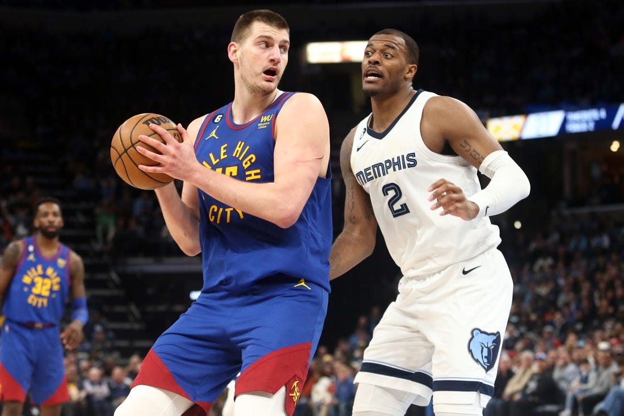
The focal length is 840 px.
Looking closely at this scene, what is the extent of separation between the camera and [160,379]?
10.8 feet

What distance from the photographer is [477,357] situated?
13.5 ft

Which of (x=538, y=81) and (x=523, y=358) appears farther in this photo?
(x=538, y=81)

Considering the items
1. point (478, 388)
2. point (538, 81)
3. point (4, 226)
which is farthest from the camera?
point (538, 81)

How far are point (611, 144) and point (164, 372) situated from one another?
23304 mm

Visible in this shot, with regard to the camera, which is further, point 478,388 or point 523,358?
point 523,358

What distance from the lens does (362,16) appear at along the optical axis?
25.8 metres

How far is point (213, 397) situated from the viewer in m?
3.42

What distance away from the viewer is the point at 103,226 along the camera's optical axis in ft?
61.3

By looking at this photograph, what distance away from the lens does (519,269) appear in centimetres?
1889

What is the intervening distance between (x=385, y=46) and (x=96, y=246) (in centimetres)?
1498

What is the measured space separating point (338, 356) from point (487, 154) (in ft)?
30.5

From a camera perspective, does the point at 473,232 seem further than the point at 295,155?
Yes

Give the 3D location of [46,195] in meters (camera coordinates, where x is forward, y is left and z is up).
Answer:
(19.31, 6.11, 0.29)

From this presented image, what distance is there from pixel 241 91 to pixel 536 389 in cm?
851

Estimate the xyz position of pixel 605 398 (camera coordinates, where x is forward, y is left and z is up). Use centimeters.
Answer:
(1045, -366, -237)

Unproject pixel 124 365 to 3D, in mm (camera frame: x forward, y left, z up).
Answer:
(15453, 3452, -2893)

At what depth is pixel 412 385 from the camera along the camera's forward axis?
4.43 metres

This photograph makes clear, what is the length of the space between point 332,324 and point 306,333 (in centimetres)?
1337

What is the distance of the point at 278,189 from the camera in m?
3.19

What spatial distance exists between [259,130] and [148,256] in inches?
579

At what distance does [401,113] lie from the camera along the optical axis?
14.8ft

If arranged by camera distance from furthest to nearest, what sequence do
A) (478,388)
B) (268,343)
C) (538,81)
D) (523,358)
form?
(538,81)
(523,358)
(478,388)
(268,343)
